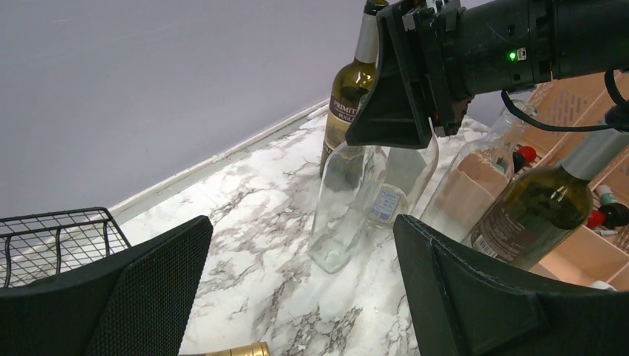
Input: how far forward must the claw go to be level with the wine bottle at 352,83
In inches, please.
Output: It's 11.3in.
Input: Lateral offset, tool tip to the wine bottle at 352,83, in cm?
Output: 5.6cm right to line up with the wine bottle at 352,83.
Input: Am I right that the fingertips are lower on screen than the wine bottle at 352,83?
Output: Yes.
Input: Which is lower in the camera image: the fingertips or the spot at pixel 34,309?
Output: The spot at pixel 34,309 is lower in the camera image.
